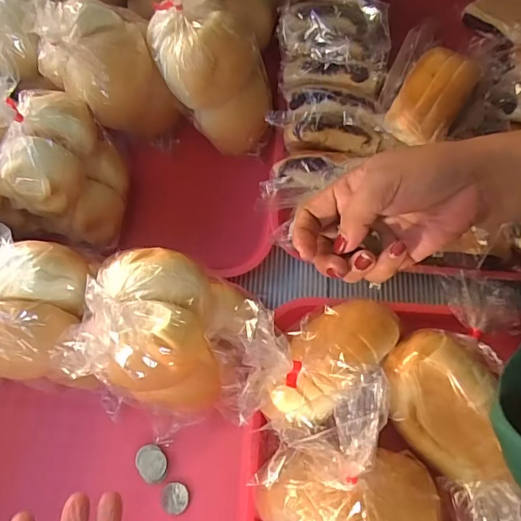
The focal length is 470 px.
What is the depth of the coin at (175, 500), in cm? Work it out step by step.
Edges: (175, 481), (175, 516)
Physical size ≈ 3.0 cm
Apparent size = 516 - 481 = 35 px
Distance = focal length × physical size / apparent size = 470 × 3.0 / 35 = 40.3 cm
